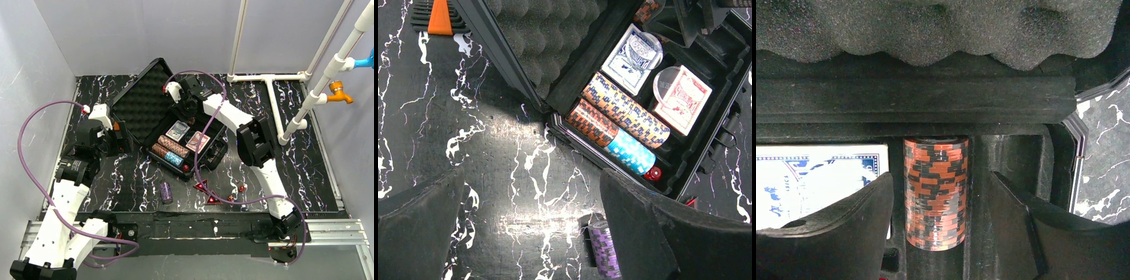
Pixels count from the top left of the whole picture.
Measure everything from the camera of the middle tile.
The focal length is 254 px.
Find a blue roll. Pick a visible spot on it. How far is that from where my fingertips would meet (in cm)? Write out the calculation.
Where the fingertips would meet: pixel (530, 172), depth ≈ 14.9 cm
Blue roll: pixel (631, 153), depth ≈ 34.1 cm
Forward = object depth − fingertip depth = 34.1 − 14.9 = 19.2 cm
Right of the fingertips ≈ 13.3 cm
Down from the fingertips ≈ -0.2 cm
Distance = √(forward² + right² + down²) = √(19.2² + 13.3² + (-0.2)²) = 23.4 cm
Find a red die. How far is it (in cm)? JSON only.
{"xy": [654, 173], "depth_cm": 36.6}
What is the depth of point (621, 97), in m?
0.342
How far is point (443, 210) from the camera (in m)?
0.116
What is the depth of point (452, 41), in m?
0.350
